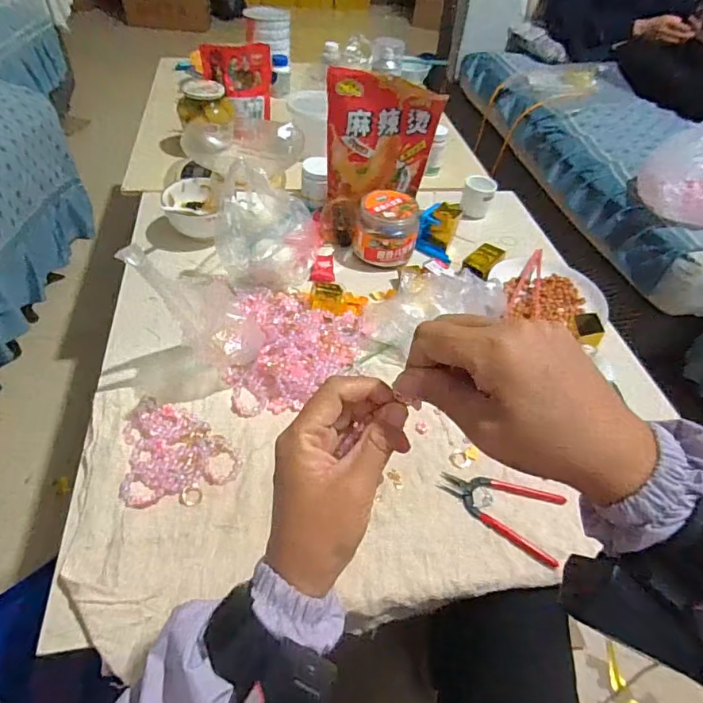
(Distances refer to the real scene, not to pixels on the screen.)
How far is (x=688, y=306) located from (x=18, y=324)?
164.0 centimetres

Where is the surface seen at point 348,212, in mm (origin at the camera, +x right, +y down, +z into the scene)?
(-5, -258, 892)

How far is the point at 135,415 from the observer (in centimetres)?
60.8

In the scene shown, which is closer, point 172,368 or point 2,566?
point 172,368

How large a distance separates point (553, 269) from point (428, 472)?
1.623 feet

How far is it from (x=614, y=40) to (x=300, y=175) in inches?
62.12

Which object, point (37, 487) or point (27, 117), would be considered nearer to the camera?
point (37, 487)

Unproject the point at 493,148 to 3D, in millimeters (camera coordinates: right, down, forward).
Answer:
(533, -759, 1794)

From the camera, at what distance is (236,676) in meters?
0.267

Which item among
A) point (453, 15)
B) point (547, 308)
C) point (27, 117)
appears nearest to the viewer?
point (547, 308)

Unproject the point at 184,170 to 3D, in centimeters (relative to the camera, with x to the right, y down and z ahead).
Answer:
(-33.9, -36.7, 98.3)

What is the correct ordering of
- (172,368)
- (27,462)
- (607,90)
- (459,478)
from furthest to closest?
(607,90)
(27,462)
(172,368)
(459,478)

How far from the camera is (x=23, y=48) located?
161.3 cm

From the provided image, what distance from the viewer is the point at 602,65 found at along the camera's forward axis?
66.01 inches

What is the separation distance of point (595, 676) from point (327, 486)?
95.2cm

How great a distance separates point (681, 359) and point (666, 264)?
246 millimetres

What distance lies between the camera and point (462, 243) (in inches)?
36.47

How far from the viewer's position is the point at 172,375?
2.164 ft

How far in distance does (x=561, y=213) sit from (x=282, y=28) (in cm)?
95.9

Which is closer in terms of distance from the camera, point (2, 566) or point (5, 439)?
point (2, 566)

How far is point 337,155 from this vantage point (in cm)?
85.0

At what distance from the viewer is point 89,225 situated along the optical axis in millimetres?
1618

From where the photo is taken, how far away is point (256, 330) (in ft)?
2.303
